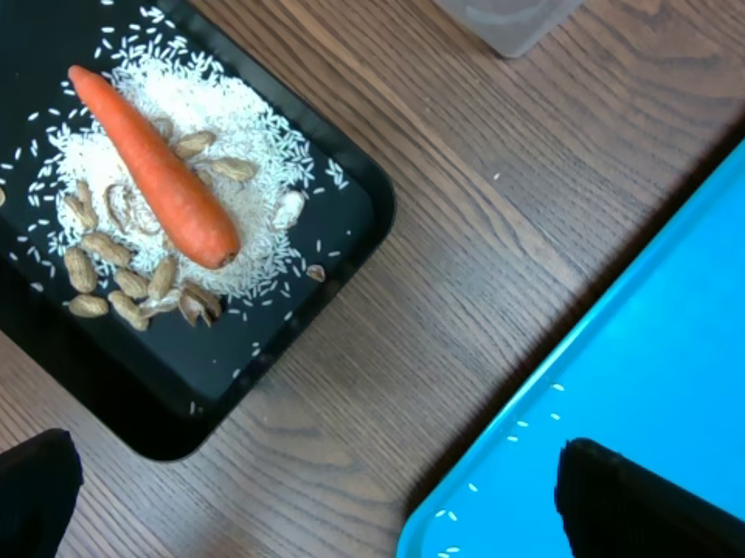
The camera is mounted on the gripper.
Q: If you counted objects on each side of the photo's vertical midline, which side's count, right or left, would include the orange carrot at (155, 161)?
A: left
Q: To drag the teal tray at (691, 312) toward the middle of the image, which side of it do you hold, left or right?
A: left
